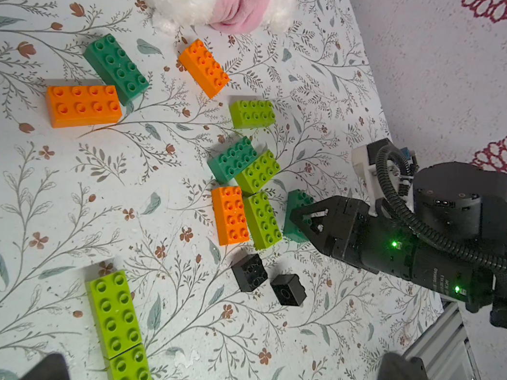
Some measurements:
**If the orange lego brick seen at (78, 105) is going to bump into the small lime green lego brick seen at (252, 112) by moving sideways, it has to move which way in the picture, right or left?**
right

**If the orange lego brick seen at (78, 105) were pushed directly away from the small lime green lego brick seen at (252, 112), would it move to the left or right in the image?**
left

